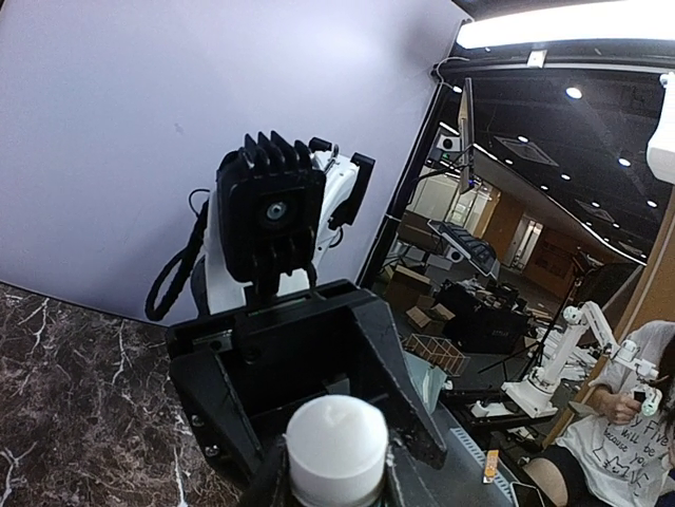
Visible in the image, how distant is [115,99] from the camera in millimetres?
569

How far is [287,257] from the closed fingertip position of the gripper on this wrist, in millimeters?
81

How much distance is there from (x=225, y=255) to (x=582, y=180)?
17.795ft

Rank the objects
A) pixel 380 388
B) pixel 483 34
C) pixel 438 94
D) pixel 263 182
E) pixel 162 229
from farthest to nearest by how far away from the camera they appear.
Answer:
pixel 438 94
pixel 162 229
pixel 483 34
pixel 380 388
pixel 263 182

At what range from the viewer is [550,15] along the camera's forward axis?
0.395m

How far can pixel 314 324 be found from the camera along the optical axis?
16.6 centimetres

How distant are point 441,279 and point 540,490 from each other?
13.757ft

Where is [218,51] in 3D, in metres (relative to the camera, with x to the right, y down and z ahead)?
(-0.212, -0.392, 0.602)

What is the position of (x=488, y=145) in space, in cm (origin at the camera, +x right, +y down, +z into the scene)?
(249.2, -170.7, 509.6)

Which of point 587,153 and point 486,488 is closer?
point 486,488

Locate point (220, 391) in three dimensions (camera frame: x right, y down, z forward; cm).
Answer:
(-4.1, 5.1, 12.7)

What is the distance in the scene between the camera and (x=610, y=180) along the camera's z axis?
11.565 ft

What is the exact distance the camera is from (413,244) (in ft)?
2.877

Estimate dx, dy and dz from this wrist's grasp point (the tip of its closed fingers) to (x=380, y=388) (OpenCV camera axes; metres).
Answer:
(0.020, 0.004, 0.058)

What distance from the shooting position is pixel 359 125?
2.445 feet

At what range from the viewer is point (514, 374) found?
10.685 feet

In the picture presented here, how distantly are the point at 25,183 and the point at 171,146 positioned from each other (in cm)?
33.5

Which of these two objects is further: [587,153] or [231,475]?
[587,153]

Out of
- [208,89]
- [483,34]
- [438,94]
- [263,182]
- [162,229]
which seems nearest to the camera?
[263,182]

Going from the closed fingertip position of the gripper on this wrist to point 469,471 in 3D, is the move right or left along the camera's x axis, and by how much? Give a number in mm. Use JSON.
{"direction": "right", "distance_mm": 274}

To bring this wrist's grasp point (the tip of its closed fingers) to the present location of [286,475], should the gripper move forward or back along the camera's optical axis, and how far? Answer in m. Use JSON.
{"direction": "back", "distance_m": 0.020}

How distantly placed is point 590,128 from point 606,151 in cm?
42.0

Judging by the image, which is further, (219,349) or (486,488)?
(486,488)

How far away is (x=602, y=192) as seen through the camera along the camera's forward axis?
3975 millimetres

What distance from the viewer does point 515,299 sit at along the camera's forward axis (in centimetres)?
367.0

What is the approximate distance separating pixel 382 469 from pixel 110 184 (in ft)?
2.410

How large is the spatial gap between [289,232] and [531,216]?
18.727 feet
